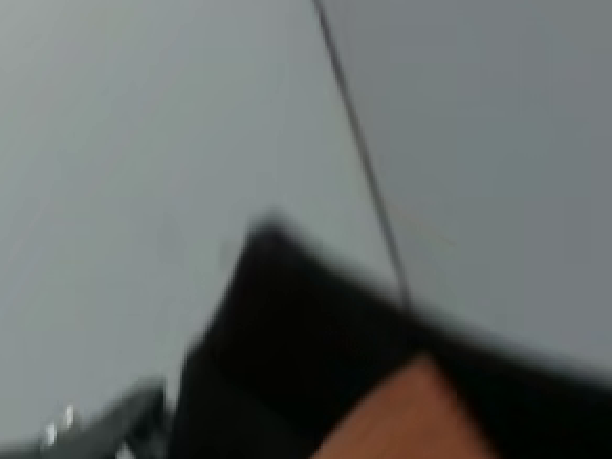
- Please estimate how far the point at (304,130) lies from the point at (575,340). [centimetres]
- Just about 22.4 centimeters.
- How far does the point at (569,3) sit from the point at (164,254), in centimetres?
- Best guess: 29.2 centimeters.
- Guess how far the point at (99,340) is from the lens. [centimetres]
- It's roughly 80.1 centimeters from the lens.
